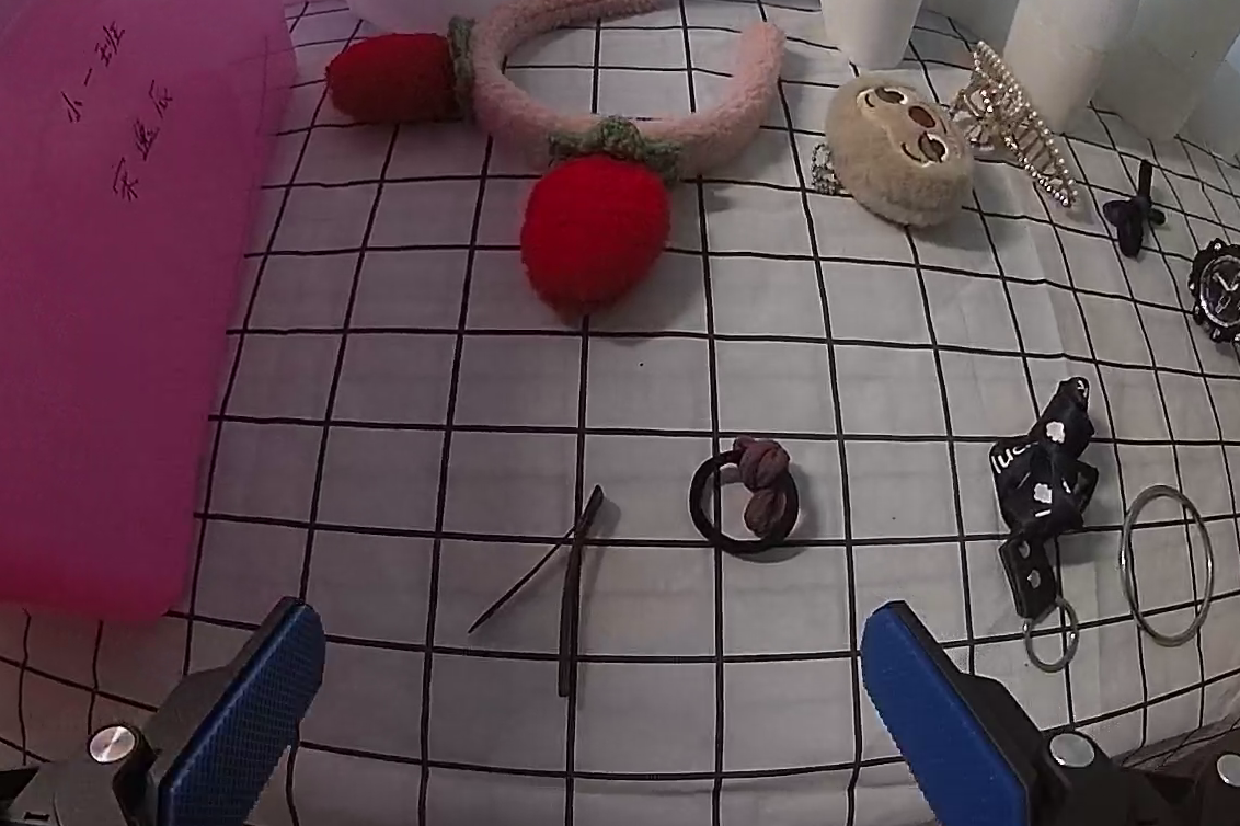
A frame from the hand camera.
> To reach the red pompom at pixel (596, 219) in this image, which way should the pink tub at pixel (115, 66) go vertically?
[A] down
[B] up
A
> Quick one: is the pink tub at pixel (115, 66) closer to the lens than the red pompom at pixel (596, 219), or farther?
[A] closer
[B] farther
A
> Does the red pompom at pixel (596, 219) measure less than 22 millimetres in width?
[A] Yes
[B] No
B
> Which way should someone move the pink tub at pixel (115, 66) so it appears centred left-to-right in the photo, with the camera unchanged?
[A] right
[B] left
A
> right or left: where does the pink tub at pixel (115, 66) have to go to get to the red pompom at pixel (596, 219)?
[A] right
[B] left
A
